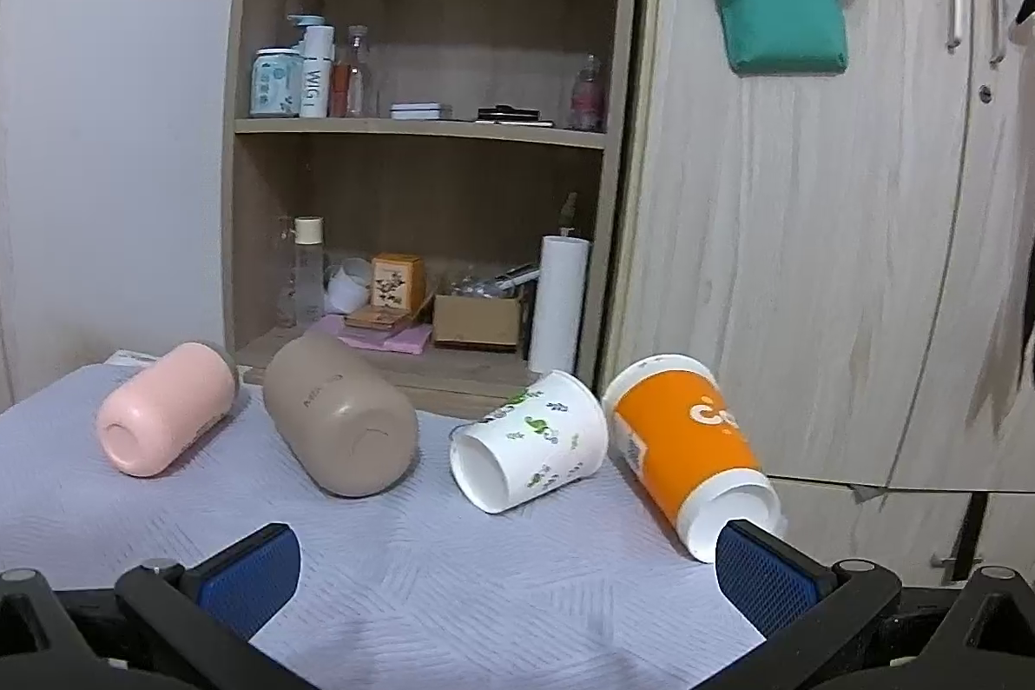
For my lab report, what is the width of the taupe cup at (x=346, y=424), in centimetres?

7.1 centimetres.

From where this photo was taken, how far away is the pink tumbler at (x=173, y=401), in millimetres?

375 millimetres.

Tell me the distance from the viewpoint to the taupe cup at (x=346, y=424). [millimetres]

358 millimetres.

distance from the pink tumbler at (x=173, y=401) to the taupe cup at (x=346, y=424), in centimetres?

12.5 centimetres.

